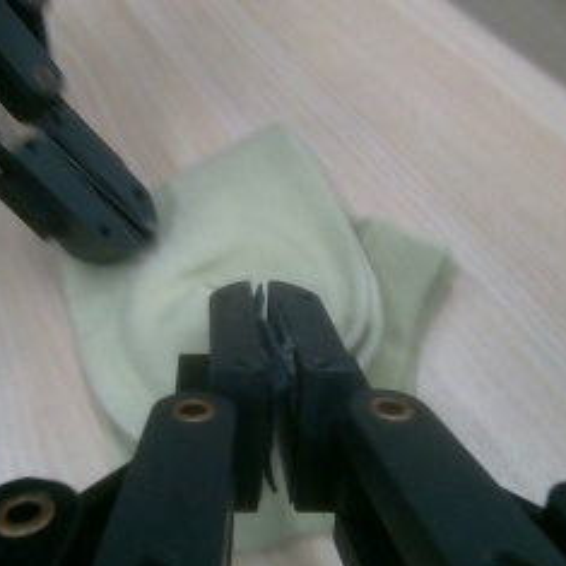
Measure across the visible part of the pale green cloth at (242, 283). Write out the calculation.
Physical size: about 10.2 cm
Edge pixels: (75, 326), (418, 239)
Apparent size = sqrt((418 - 75)^2 + (326 - 239)^2) = 354 px
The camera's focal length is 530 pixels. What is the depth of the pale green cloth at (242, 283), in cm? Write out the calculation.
Distance from the camera = focal length * physical size / apparent size = 530 * 10.2 / 354 = 15.3 cm
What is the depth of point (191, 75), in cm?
19.9
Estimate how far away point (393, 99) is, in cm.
17.5
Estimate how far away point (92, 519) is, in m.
0.057
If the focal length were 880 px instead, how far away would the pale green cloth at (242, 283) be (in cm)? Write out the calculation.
Distance from the camera = focal length * physical size / apparent size = 880 * 10.2 / 354 = 25.4 cm
